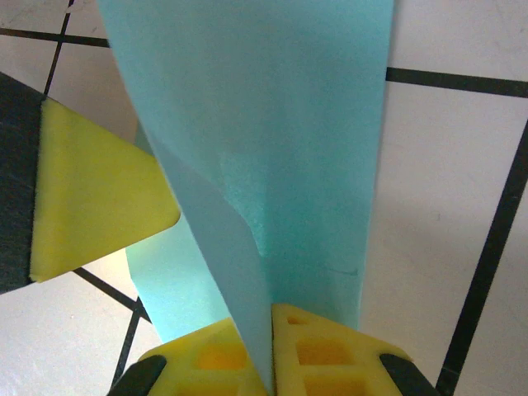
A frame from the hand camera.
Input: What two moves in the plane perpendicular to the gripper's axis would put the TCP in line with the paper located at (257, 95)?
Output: 0.2in left, 2.2in up.
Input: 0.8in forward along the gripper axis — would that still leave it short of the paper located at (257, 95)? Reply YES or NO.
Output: YES.
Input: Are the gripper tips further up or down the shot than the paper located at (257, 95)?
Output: Down.
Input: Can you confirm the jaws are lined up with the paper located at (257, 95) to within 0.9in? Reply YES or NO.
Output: NO.
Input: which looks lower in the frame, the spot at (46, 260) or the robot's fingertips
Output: The robot's fingertips.
